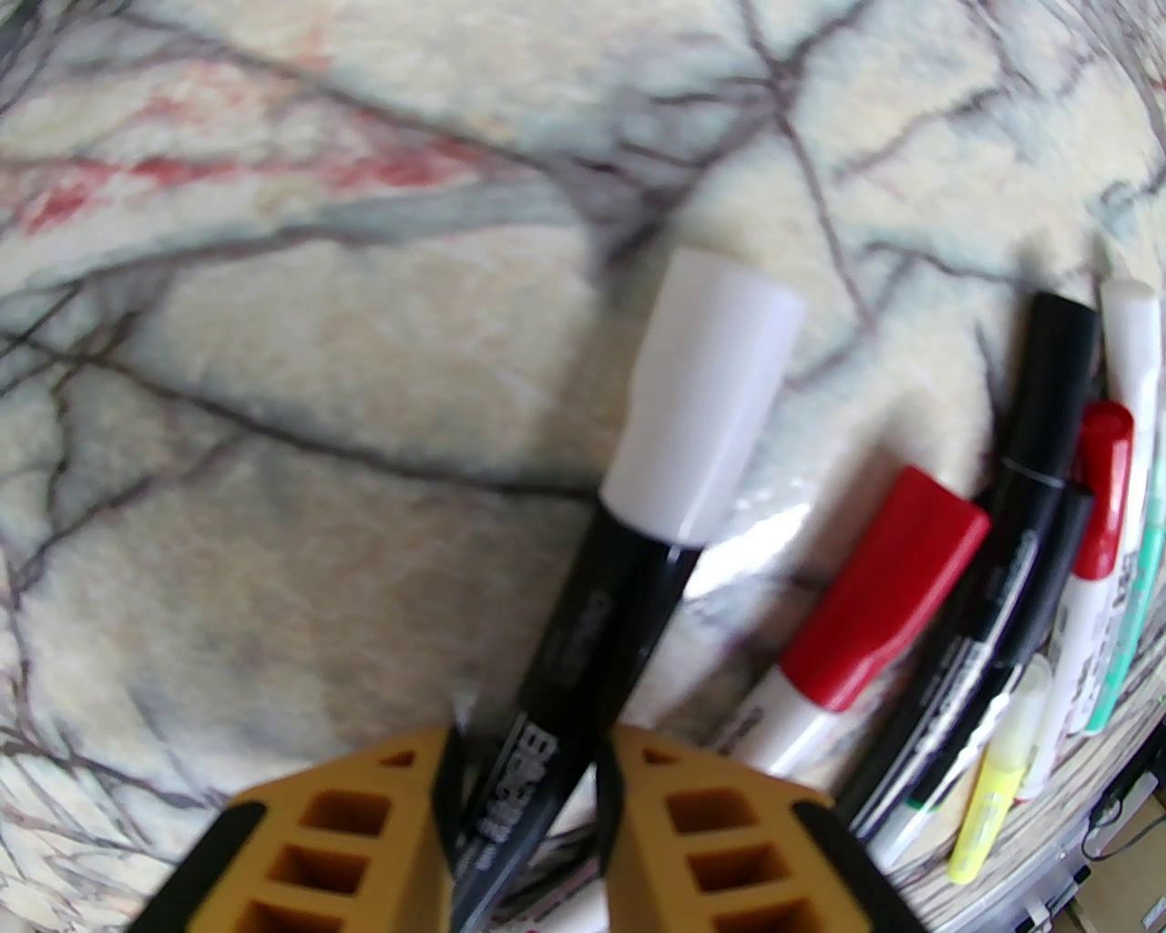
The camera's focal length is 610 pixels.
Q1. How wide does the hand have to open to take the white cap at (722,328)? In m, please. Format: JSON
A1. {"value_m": 0.016}

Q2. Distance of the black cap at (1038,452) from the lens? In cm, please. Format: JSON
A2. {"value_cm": 7.3}

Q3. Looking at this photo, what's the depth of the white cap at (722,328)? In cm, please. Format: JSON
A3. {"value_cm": 6.2}

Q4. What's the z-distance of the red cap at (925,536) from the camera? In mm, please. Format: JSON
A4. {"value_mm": 73}

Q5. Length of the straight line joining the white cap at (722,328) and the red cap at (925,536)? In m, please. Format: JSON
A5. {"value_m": 0.046}

